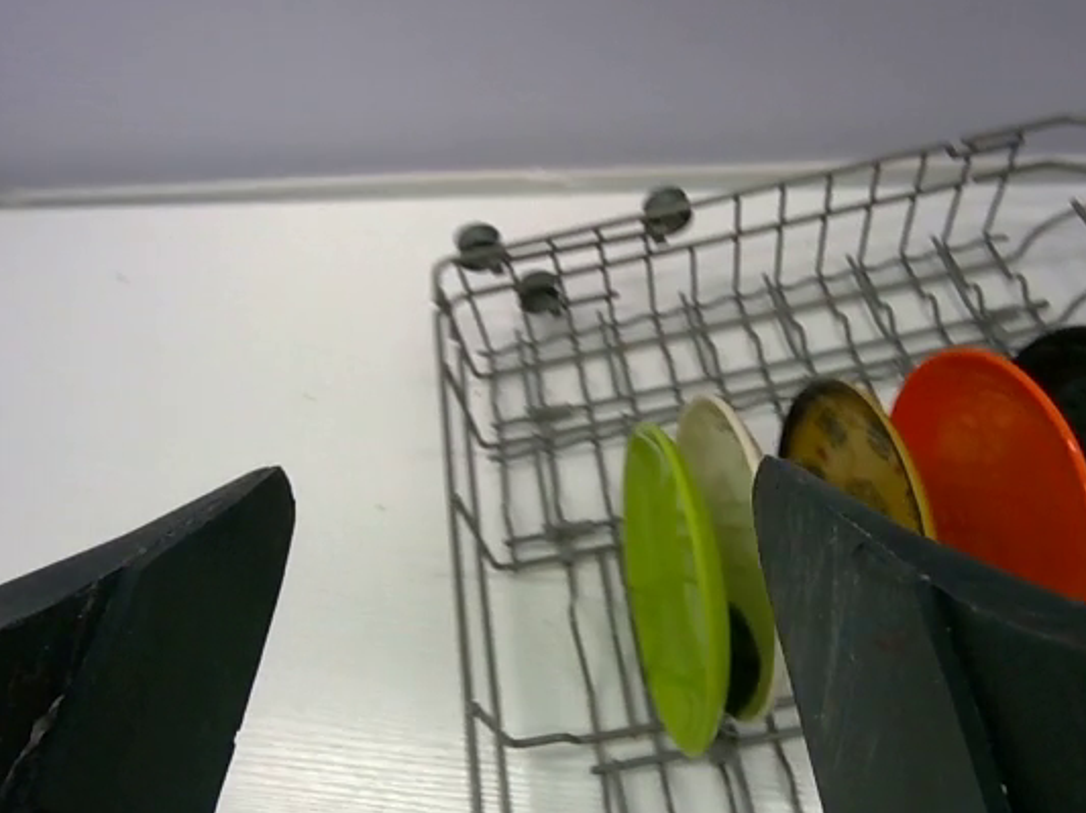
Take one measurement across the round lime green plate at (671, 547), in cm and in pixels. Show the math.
Real span ≈ 13.8 cm
Opposite edges: (655, 427), (696, 754)
Apparent span = √((696 - 655)² + (754 - 427)²) = 330 px
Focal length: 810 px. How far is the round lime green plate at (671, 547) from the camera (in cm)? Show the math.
Distance from the camera = focal length · real span / apparent span = 810 · 13.8 / 330 = 33.9 cm
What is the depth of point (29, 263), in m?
0.714
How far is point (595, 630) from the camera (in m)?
0.438
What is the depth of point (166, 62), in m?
0.633
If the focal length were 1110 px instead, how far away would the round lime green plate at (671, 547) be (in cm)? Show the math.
Distance from the camera = focal length · real span / apparent span = 1110 · 13.8 / 330 = 46.4 cm
